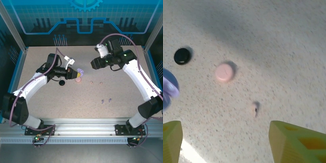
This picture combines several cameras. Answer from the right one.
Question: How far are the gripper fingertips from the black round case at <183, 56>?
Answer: 35.8 cm

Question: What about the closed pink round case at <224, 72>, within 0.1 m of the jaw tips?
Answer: No

